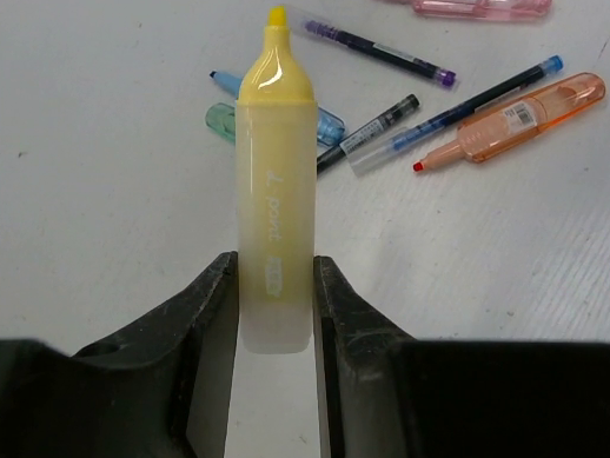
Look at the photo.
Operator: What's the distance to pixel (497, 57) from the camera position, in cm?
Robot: 29.5 cm
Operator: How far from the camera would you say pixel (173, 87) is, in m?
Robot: 0.359 m
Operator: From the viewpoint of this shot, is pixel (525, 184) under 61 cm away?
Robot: yes
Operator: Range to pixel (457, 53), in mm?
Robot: 302 mm
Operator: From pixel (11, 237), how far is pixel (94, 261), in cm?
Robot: 9.1 cm
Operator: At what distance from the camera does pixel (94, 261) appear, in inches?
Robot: 13.8 in
